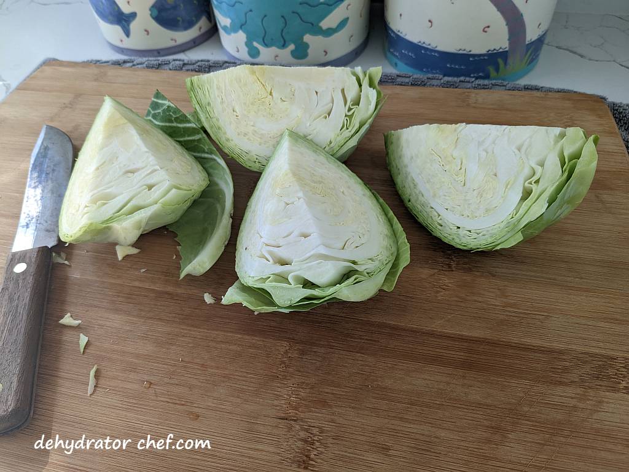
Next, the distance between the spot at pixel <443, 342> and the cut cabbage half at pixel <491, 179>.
11.3 centimetres
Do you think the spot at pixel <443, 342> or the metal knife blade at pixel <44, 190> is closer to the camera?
the spot at pixel <443, 342>
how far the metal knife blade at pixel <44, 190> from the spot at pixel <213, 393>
20.5 centimetres
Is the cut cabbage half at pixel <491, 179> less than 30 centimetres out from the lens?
nope
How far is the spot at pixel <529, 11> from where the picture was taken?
58.2 centimetres
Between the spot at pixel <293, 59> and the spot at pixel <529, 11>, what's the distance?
20.5 centimetres
